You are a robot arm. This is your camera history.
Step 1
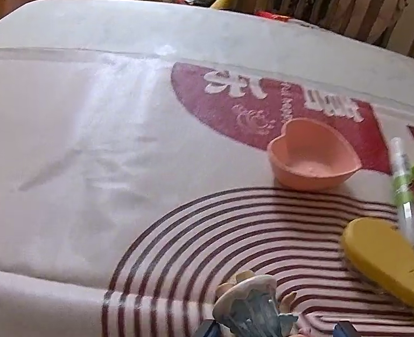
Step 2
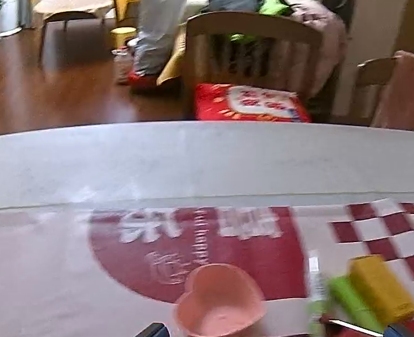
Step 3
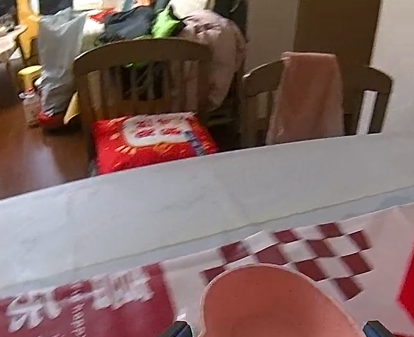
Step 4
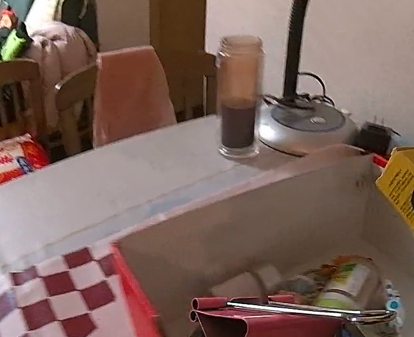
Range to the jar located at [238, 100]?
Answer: 0.561 metres.
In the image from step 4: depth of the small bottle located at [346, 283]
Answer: 0.316 metres.
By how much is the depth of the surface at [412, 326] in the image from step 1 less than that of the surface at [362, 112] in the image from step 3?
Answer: 1.040 metres.
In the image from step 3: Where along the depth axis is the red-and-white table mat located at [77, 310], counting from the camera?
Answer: 0.382 metres.
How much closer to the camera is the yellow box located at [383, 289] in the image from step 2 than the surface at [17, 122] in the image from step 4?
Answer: 1.303 metres.
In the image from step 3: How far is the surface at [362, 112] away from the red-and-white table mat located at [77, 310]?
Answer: 1.121 metres.
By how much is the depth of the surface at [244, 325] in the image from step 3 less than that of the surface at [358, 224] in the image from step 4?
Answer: 0.277 metres.
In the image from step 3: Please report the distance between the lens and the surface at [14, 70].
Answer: 3.173 metres.
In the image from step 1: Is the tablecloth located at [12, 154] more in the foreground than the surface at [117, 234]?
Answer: No.
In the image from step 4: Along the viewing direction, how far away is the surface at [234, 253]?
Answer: 0.352 metres.
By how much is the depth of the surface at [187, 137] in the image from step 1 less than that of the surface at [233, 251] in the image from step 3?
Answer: 0.134 metres.
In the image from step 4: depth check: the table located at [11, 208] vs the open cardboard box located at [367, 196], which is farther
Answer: The table.
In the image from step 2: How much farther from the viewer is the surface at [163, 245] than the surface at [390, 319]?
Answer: 0.103 metres.
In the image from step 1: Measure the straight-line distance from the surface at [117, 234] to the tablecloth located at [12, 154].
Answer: 0.112 metres.
